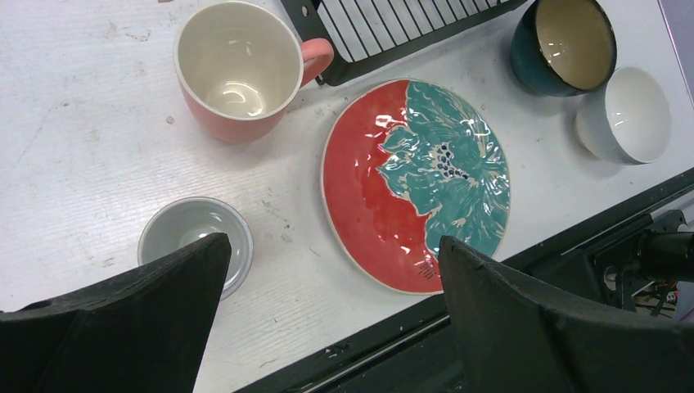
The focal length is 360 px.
Query: Looking through the wrist camera, on which side of the gripper would you not find the small white mug near (182, 225): right or left?
Result: Right
Query: The small white mug near (182, 225) should sit in the middle of the final image. Trimming is not allowed, only adding canvas: which side, right or left?
Result: Left
